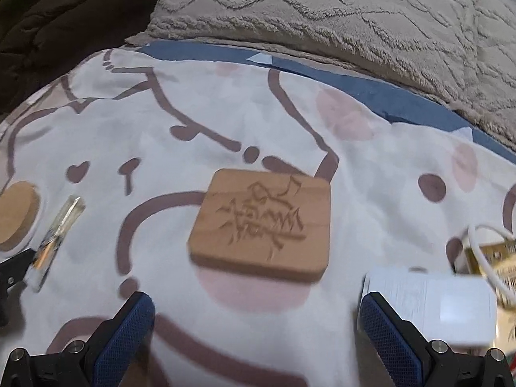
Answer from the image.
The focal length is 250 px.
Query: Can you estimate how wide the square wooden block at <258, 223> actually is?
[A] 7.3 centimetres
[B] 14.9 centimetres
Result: A
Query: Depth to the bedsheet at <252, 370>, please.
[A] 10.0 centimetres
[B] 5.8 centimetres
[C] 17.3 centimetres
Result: A
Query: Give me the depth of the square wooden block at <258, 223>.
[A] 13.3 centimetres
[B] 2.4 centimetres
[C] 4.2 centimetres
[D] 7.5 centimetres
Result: A
